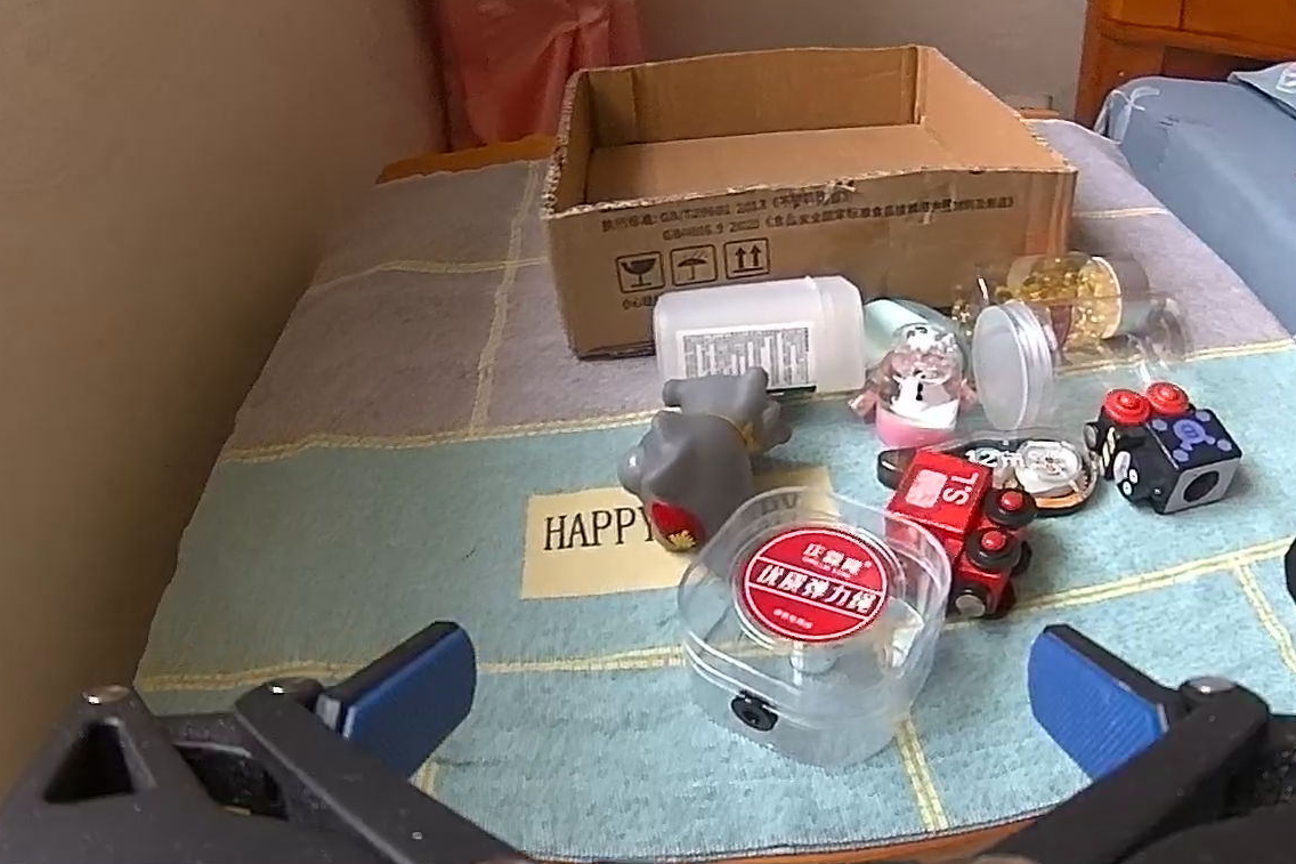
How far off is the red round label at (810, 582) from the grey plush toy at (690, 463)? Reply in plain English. Approximately 2.3 inches.
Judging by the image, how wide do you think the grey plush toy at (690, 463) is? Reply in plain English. roughly 1.6 inches
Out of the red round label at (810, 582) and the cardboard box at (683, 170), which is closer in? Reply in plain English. The red round label is closer to the camera.
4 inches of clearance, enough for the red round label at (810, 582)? Yes.
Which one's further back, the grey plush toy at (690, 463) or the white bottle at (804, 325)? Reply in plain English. The white bottle is further.
